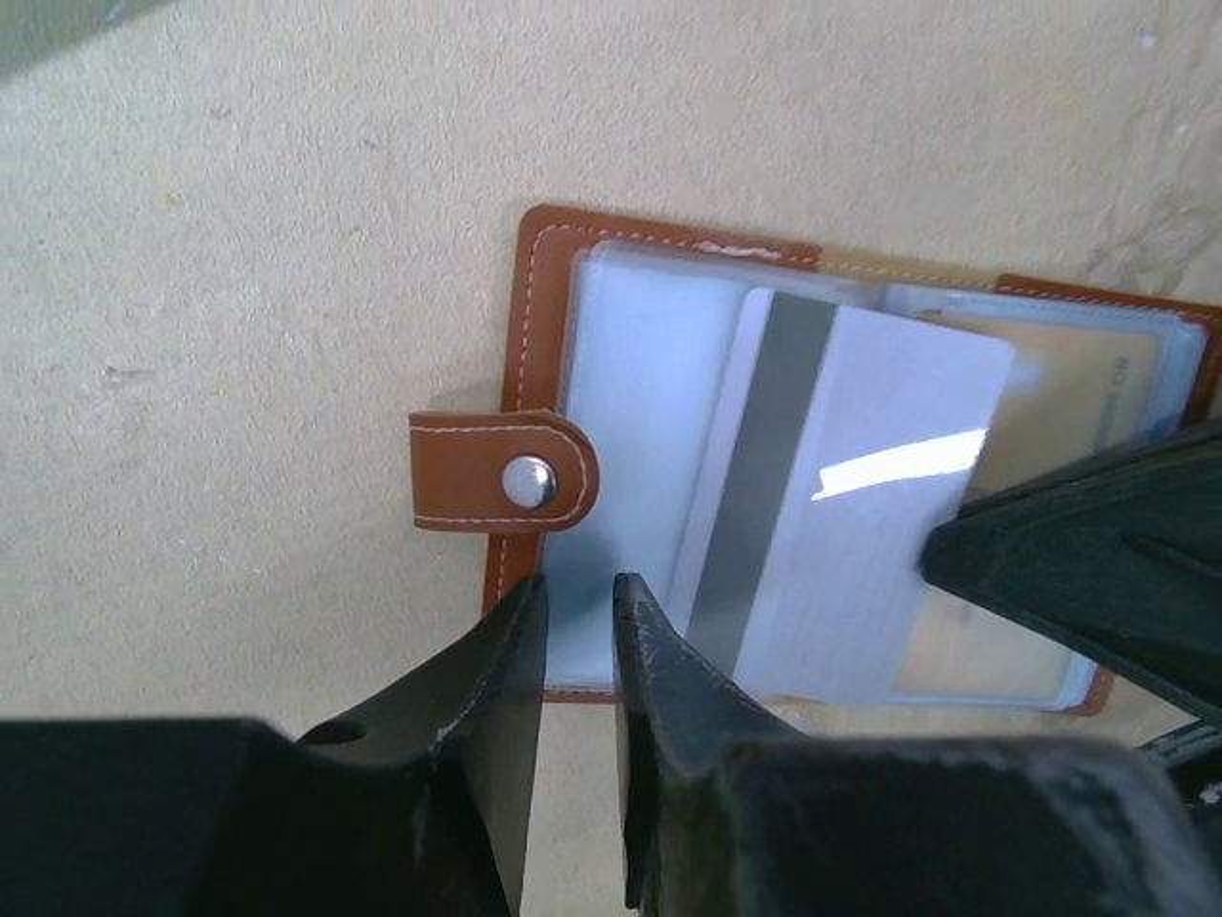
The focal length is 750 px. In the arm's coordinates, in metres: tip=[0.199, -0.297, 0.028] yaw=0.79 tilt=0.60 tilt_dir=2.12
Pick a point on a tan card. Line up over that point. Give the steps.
Tan card: pixel (1075, 396)
Where the gripper would land: (575, 577)
Offset right in the picture ~ 0.108 m
Offset up in the picture ~ 0.036 m
Picture right, in the arm's axes = (cos(yaw), sin(yaw)) = (cos(0.79), sin(0.79)) = (0.704, 0.710)
Picture up, in the arm's axes = (-sin(yaw), cos(yaw)) = (-0.710, 0.704)
Move = offset right * picture right + offset up * picture up = 0.108 * (0.704, 0.710) + 0.036 * (-0.710, 0.704) = (0.050, 0.102) m
Goal = tip + move = (0.199, -0.297) + (0.050, 0.102) = (0.249, -0.195) m
Distance to move = sqrt(0.050**2 + 0.102**2) = 0.114 m
Lined up before moving (within 0.02 m)? 0.114 >= 0.02, so no
